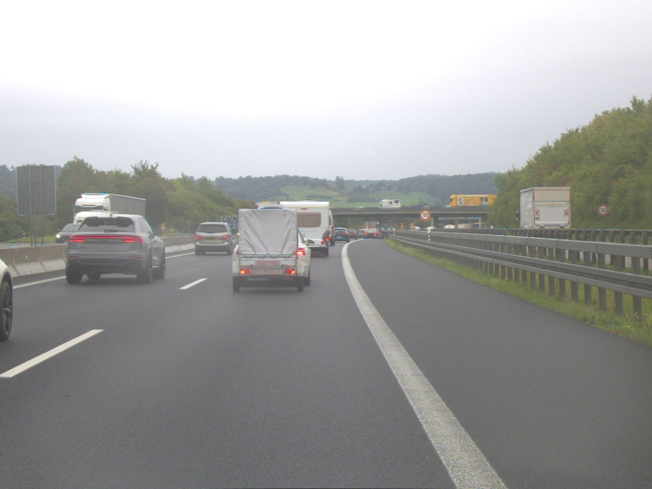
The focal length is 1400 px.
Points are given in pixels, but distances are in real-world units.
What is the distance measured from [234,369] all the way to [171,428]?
13.7ft

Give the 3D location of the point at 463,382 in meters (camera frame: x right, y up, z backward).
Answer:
(1.33, -1.33, -13.49)

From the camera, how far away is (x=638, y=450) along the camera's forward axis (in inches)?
374

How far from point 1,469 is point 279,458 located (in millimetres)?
1775

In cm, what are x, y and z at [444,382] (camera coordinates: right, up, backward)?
(114, -132, -1339)

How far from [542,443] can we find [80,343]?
883 centimetres

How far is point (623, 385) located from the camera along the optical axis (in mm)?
13071

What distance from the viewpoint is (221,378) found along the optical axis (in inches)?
542

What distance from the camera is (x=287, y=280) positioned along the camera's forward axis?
95.9ft

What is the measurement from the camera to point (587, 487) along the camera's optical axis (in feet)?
26.3

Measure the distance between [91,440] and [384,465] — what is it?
2.22 m

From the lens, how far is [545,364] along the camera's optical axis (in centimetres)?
1495

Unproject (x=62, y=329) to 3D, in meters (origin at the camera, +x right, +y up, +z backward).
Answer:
(-3.66, -1.17, -19.35)

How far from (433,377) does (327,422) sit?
11.0 ft

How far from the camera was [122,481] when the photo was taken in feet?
27.2

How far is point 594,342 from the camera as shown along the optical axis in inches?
699

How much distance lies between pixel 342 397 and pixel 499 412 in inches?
57.6

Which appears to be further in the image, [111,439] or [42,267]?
[42,267]

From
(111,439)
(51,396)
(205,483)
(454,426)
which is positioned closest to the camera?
(205,483)

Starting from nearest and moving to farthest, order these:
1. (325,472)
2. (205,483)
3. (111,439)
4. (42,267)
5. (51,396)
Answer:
(205,483)
(325,472)
(111,439)
(51,396)
(42,267)

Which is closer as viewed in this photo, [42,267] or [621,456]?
[621,456]

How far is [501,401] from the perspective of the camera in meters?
11.9

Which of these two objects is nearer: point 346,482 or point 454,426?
point 346,482
